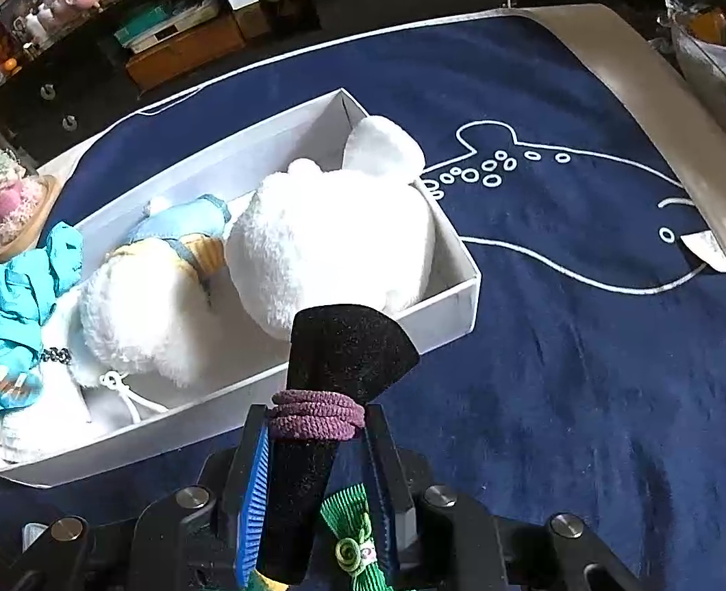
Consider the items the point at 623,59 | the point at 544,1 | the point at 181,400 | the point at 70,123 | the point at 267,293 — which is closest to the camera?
the point at 267,293

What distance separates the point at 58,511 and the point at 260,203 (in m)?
0.23

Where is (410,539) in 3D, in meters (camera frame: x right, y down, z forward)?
(0.010, 0.046, 0.070)

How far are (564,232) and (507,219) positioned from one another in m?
0.04

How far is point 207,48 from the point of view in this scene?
3.365ft

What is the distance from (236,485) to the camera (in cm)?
7.7

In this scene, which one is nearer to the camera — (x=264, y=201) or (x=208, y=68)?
(x=264, y=201)

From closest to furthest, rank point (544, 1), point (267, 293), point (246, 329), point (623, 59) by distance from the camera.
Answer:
point (267, 293) → point (246, 329) → point (623, 59) → point (544, 1)

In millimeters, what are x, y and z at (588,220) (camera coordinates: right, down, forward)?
(135, -45, 222)

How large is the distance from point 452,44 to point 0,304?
0.42 metres

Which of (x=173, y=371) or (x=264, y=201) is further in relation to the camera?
(x=173, y=371)

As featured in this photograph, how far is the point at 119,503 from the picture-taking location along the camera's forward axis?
0.19 metres

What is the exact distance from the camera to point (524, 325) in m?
0.20

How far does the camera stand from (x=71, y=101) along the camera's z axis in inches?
38.82

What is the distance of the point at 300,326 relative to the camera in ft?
0.42

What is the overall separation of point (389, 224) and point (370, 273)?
0.02m

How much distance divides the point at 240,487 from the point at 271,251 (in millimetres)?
100

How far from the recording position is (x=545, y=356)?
19.1cm

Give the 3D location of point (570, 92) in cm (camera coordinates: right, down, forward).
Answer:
(17.1, -16.2, 28.1)

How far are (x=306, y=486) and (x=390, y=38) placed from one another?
0.42 meters

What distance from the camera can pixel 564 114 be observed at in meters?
0.27

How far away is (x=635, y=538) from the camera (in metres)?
0.14

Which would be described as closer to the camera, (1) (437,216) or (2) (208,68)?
(1) (437,216)
